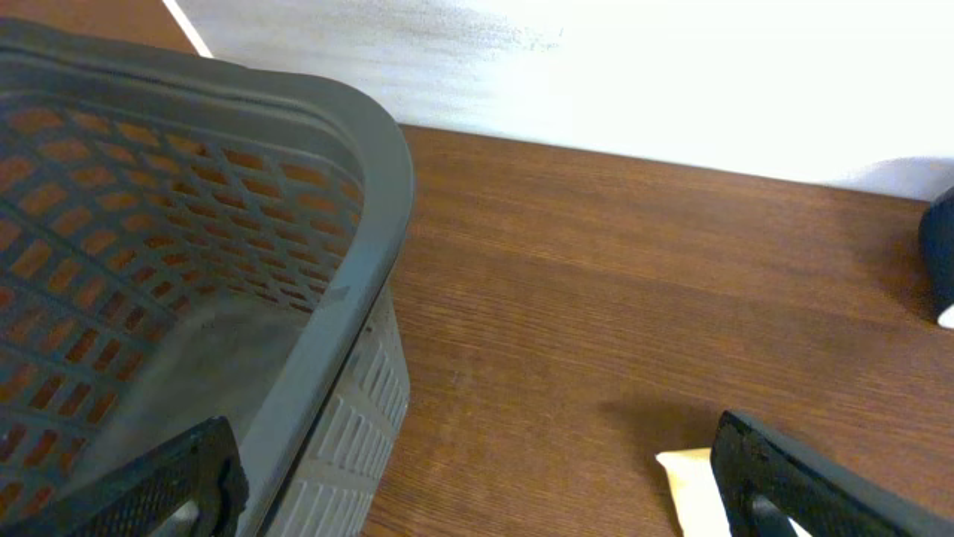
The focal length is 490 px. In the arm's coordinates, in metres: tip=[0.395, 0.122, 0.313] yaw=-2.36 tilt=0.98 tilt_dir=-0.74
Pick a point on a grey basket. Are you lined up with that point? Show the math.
Grey basket: pixel (322, 178)
Spot straight below the gripper: (506, 523)
Offset right in the picture ≈ -0.087 m
Offset up in the picture ≈ 0.147 m
Picture right, in the arm's axes = (cos(yaw), sin(yaw)) = (cos(-2.36), sin(-2.36)) = (-0.710, -0.704)
Picture up, in the arm's axes = (-sin(yaw), cos(yaw)) = (0.704, -0.710)
Move = offset right * picture right + offset up * picture up = -0.087 * (-0.710, -0.704) + 0.147 * (0.704, -0.710) = (0.165, -0.043) m
Target = tip + move = (0.395, 0.122) + (0.165, -0.043) = (0.560, 0.079) m
Length of the move = sqrt(0.165^2 + (-0.043)^2) = 0.171 m
Lined up (within 0.02 m)? 0.171 >= 0.02, so no
